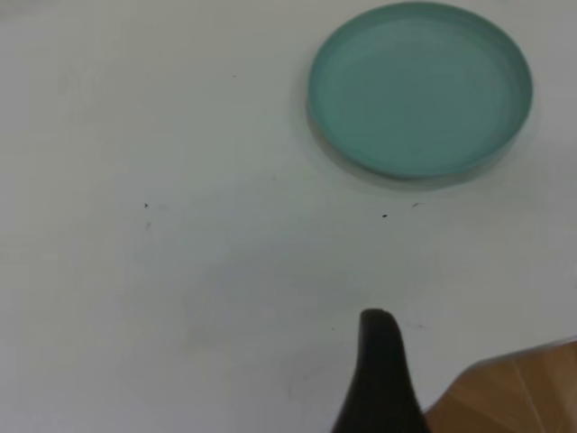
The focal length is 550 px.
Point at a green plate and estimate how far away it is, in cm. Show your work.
Pixel: (420, 89)
Opposite edges: (308, 90), (532, 90)
Apparent span = 532 - 308 = 224 px
True span ~ 20.4 cm
Distance from the camera = focal length * true span / apparent span = 550 * 20.4 / 224 = 50.1 cm
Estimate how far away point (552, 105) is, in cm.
50.8
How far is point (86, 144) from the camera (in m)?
0.535
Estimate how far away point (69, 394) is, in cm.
43.2
